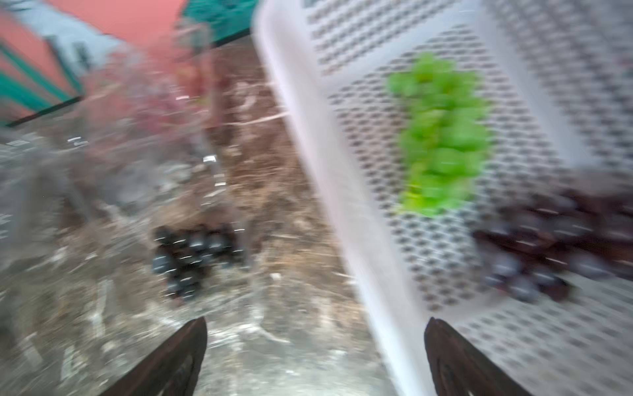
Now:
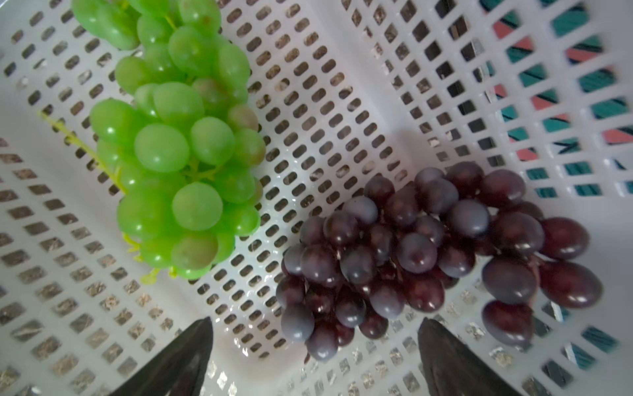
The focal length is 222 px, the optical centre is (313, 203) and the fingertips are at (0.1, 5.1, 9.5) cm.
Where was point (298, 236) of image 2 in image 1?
[484, 222]
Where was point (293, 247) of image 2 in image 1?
[484, 226]
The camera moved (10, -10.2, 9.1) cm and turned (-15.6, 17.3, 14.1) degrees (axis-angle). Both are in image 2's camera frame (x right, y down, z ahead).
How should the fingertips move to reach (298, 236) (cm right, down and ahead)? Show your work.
In image 1: (484, 222)
Lens distortion: small
With the camera's turn undone = (484, 222) rotated by (15.6, -17.3, -14.1) degrees = (392, 133)
Parallax in y = 133 − 236 = -103 px
Pixels from centre = 133 − 203 = -70 px
Depth = (focal length × move down − pixels from centre × move ahead) / parallax = (222 × (-10.2) − (-70) × 9.1) / (-103) = (-2264.4 − (-637)) / (-103) = -1627.4 / (-103) = 15.8 cm
Right of the camera = (x − centre x) × depth / focal length = (298 − 313) × 15.8 / 222 = -1.1 cm
Down from the camera = (y − centre y) × depth / focal length = (236 − 203) × 15.8 / 222 = 2.3 cm
Offset = (right, down, depth) − fingertips = (-1.1, 2.3, 15.8) − (0.1, 5.1, 9.5) = (-1.2, -2.8, 6.3) cm
Between the fingers? no
